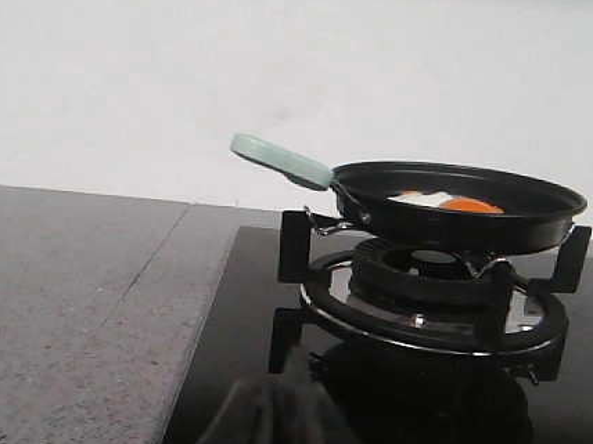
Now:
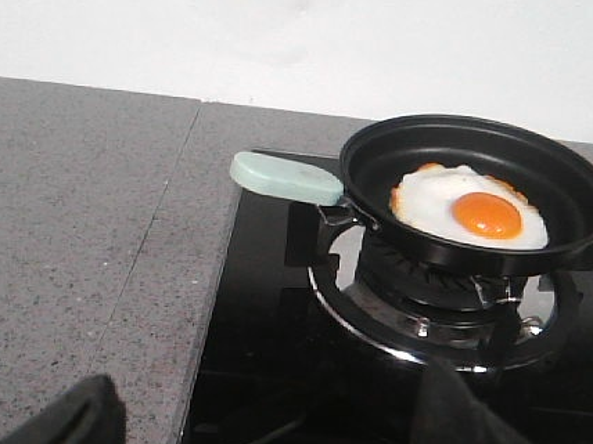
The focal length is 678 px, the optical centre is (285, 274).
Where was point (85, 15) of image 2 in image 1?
[87, 126]
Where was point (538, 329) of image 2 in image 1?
[529, 327]
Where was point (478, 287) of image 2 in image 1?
[468, 263]
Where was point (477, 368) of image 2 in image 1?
[476, 353]
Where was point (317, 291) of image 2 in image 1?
[311, 303]
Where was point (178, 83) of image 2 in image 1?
[169, 187]
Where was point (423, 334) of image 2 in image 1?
[419, 325]
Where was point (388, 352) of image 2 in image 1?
[387, 341]
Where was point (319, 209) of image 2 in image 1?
[311, 217]
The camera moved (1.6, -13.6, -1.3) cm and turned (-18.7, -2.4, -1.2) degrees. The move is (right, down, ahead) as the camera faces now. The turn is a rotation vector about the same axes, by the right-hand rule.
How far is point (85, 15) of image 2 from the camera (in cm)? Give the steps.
Same point in image 1: (87, 126)
Lens distortion: small
Without the rotation = (87, 126) rotated by (18.7, 2.4, 1.2) degrees = (98, -135)
Parallax in y = -135 − 15 = -150 px
Pixels from centre = -135 − 274 = -409 px
Depth = (focal length × move down − pixels from centre × move ahead) ÷ parallax = (678 × (-13.6) − (-409) × (-1.3)) ÷ (-150) = (-9220.8 − 531.7) ÷ (-150) = -9752.5 ÷ (-150) = 65.0 cm
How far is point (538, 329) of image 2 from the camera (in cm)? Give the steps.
Same point in image 1: (529, 327)
Lens distortion: small
Without the rotation = (529, 327) rotated by (18.7, 2.4, 1.2) degrees = (570, 107)
Parallax in y = 107 − 329 = -222 px
Pixels from centre = 107 − 274 = -167 px
Depth = (focal length × move down − pixels from centre × move ahead) ÷ parallax = (678 × (-13.6) − (-167) × (-1.3)) ÷ (-222) = (-9220.8 − 217.1) ÷ (-222) = -9437.9 ÷ (-222) = 42.5 cm
